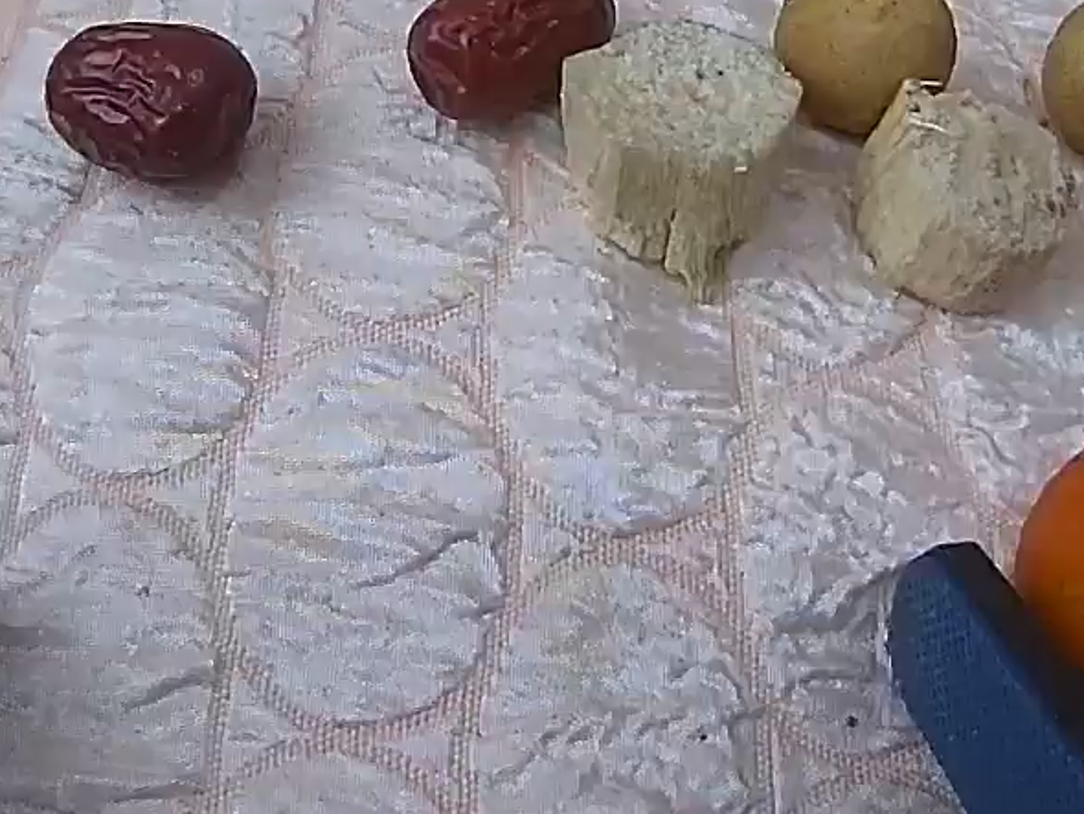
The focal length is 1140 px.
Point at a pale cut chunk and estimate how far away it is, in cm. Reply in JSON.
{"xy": [675, 124], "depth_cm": 12.9}
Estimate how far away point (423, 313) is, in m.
0.134
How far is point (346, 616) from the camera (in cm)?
11.2
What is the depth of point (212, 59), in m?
0.138
